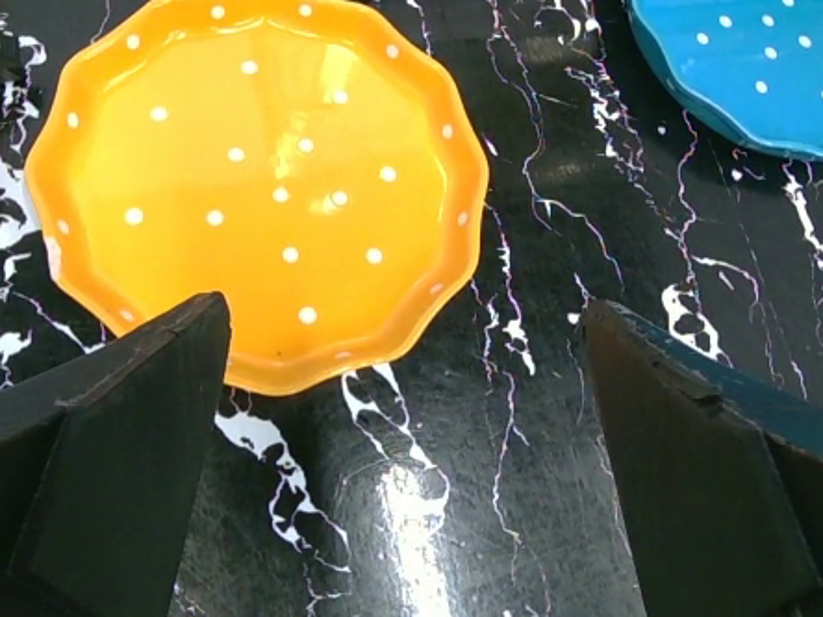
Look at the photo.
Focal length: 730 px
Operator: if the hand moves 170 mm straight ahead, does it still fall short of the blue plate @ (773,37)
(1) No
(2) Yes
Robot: 2
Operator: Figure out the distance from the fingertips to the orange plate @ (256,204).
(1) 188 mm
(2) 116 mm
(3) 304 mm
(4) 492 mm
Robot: 1
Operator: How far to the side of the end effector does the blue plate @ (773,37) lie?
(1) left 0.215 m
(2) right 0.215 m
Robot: 2
